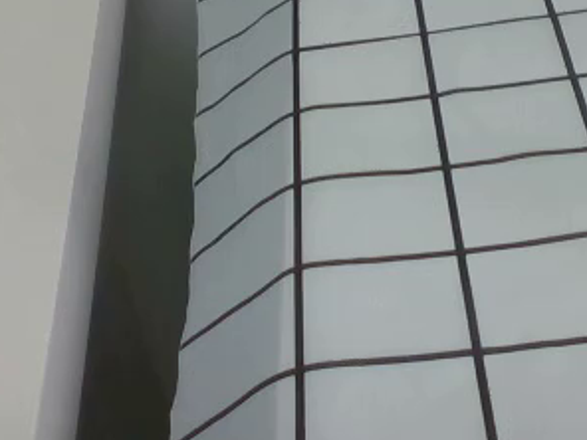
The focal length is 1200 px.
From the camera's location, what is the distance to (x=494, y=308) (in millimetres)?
329

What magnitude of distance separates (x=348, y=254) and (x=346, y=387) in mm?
46

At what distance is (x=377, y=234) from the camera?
349mm

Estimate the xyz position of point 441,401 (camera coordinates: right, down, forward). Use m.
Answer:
(0.037, 0.046, 0.304)

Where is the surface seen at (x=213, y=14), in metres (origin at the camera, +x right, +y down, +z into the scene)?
(-0.031, -0.080, 0.467)

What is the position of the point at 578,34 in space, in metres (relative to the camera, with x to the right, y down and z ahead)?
(0.100, -0.065, 0.417)

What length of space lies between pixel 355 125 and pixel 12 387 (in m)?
0.136

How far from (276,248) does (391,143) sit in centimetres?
5.4

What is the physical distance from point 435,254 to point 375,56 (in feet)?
0.318

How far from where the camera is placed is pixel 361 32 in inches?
16.71

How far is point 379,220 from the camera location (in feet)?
1.156

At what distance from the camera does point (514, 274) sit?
1.095 feet

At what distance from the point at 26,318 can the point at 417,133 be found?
13.3 cm

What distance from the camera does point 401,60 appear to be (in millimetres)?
412

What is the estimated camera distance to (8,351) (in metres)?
0.332

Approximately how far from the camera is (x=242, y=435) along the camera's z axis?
31.5 centimetres

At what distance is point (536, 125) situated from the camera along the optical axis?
1.247 feet

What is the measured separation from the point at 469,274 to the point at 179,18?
10.59 inches
